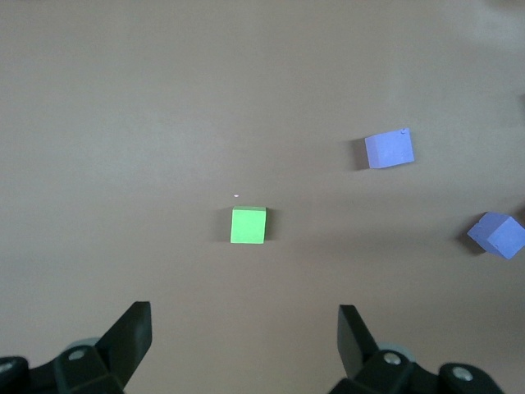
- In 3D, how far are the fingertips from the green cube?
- 40.7cm.
